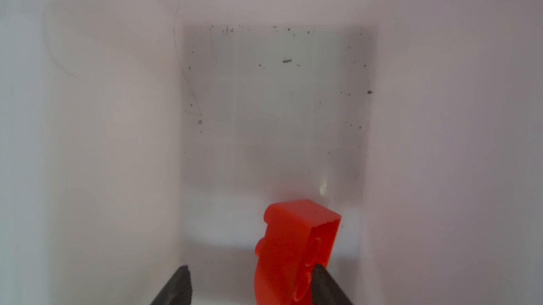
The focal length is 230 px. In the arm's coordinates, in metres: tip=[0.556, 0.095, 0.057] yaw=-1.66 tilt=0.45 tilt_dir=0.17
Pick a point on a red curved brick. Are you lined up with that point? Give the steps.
Red curved brick: pixel (292, 267)
Spot straight below the gripper: (254, 240)
Gap right in the image: about 0.019 m
Gap up in the image: about 0.006 m (measured parallel to the ground, though from here the point appears below the landing spot)
Image right, in the arm's axes = (cos(yaw), sin(yaw)) = (cos(-1.66), sin(-1.66)) = (-0.089, -0.996)
Image up, in the arm's axes = (-sin(yaw), cos(yaw)) = (0.996, -0.089)
Move = gap right * image right + gap up * image up = 0.019 * (-0.089, -0.996) + 0.006 * (0.996, -0.089) = (0.004, -0.019) m
New position = tip + move = (0.556, 0.095) + (0.004, -0.019) = (0.560, 0.076) m
Length of the move = sqrt(0.004^2 + (-0.019)^2) = 0.019 m
Lined up (within 0.02 m)? 0.019 < 0.02, so yes
